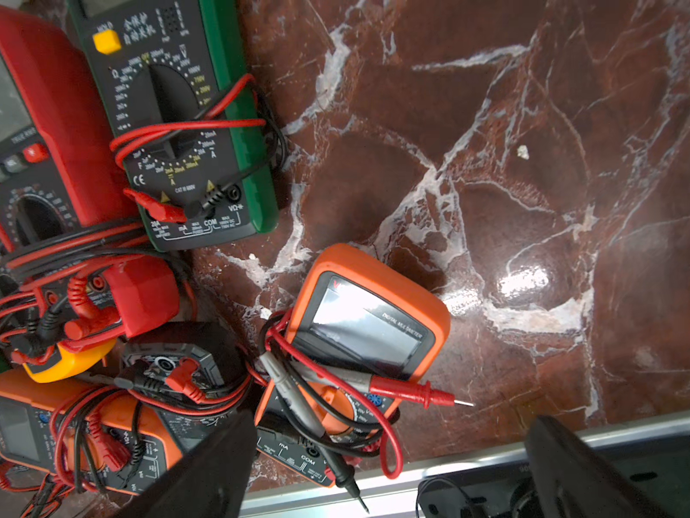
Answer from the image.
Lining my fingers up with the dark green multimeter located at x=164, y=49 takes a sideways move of 11.6 cm left.
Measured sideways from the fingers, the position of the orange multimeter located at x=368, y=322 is 1.2 cm left.
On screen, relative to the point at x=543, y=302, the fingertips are lower.
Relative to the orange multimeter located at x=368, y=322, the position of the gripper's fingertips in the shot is lower.
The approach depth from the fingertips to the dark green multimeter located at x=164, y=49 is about 11.4 cm.
